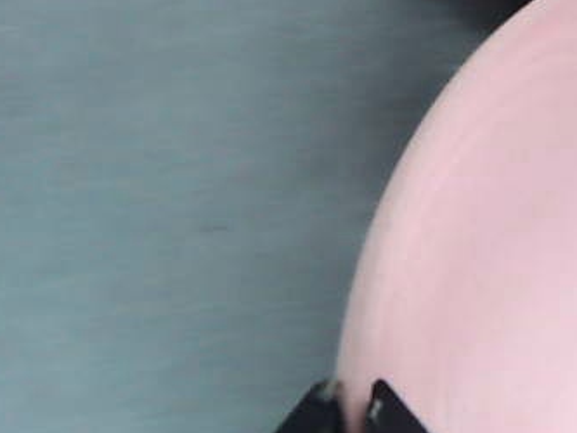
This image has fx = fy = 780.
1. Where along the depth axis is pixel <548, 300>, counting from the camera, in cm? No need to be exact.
I'd estimate 17 cm.
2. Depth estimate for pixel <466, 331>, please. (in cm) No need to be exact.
Somewhere near 16 cm.
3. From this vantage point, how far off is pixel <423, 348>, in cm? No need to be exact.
15 cm from the camera.
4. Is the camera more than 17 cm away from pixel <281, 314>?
yes
